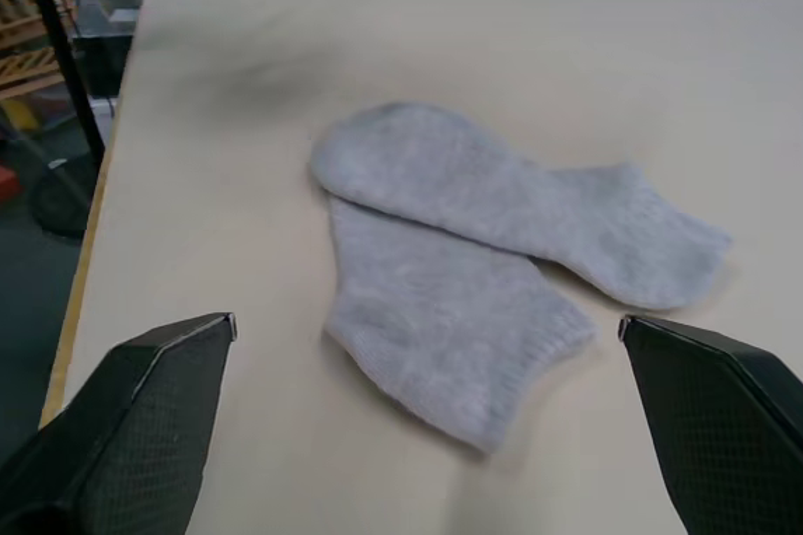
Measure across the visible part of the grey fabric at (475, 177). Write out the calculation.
Physical span ≈ 18.8 cm
Edges: (335, 125), (717, 267)
Apparent span = √((717 − 335)² + (267 − 125)²) = 408 px
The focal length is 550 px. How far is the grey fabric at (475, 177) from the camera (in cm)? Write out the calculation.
Depth = focal length × physical span ÷ apparent span = 550 × 18.8 ÷ 408 = 25.3 cm
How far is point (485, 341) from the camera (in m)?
0.186
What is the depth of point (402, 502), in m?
0.146
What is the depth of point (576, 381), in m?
0.174
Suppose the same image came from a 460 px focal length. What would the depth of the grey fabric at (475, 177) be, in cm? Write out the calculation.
Depth = focal length × physical span ÷ apparent span = 460 × 18.8 ÷ 408 = 21.2 cm
